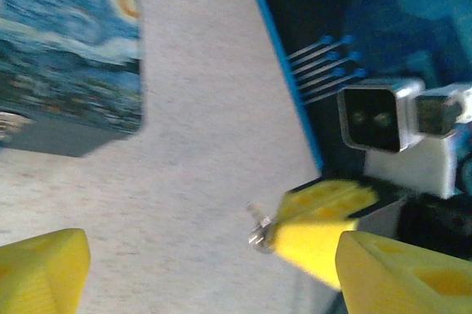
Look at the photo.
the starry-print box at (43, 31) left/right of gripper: left
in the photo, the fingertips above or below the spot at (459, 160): below
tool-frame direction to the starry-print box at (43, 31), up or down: up
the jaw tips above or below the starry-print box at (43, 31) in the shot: below
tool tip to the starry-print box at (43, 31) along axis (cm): 13.1
